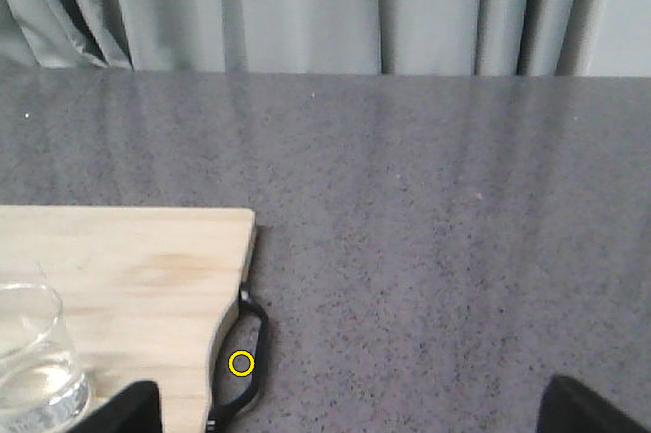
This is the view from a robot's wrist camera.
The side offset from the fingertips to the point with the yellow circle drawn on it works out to 65 millimetres left.
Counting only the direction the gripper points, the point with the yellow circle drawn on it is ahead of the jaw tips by 202 millimetres.
